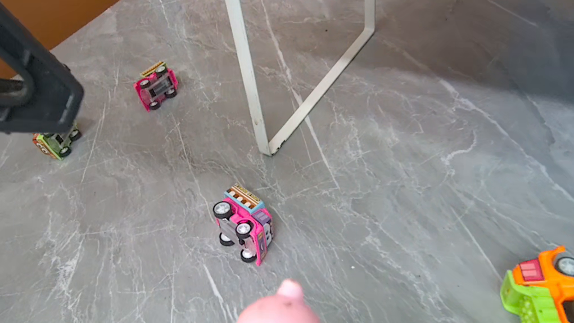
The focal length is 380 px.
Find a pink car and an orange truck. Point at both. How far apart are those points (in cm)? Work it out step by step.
Pink car: pixel (243, 216), depth ≈ 25.7 cm
Orange truck: pixel (561, 315), depth ≈ 18.2 cm
Gap across the image ≈ 16.2 cm
Depth gap = 25.7 − 18.2 = 7.5 cm
Distance = √(gap across the image² + depth gap²) = √(16.2² + 7.5²) = 17.9 cm
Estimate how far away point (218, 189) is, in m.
0.316
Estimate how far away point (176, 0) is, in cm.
58.8
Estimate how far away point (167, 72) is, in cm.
40.4
